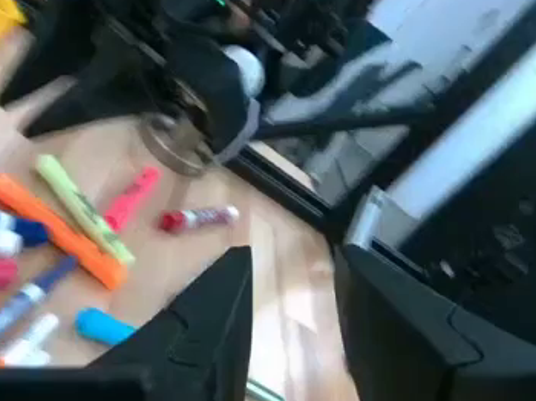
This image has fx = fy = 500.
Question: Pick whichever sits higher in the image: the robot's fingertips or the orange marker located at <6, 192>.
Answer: The orange marker located at <6, 192> is higher in the image.

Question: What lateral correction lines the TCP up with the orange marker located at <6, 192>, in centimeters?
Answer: Measured left/right from the fingertips, the orange marker located at <6, 192> sits 19.2 centimeters to the left.

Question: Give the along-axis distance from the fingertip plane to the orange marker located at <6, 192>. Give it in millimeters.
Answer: Only counting the approach direction, the orange marker located at <6, 192> is forward of the fingertip plane by 243 millimeters.

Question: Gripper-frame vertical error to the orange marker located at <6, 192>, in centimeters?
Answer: The up/down move of the end effector in its own frame that lines it up with the orange marker located at <6, 192> is 7.5 centimeters down.

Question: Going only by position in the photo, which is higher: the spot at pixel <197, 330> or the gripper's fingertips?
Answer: The gripper's fingertips are higher in the photo.

